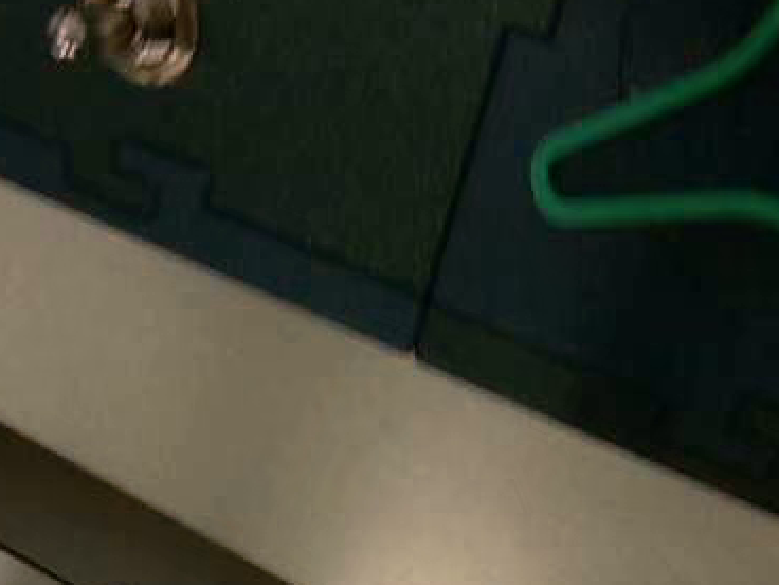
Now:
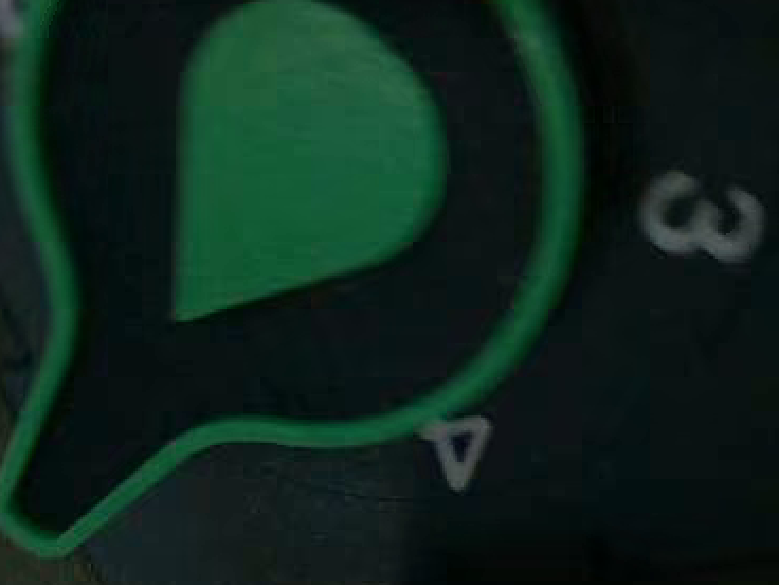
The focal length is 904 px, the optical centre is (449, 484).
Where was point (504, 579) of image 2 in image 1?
moved
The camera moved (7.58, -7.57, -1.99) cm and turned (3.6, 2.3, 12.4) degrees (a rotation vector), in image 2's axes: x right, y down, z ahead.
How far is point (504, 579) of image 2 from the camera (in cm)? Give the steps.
In image 1: it moved, so can't triangulate
Depth by eye ~ 10.1 cm
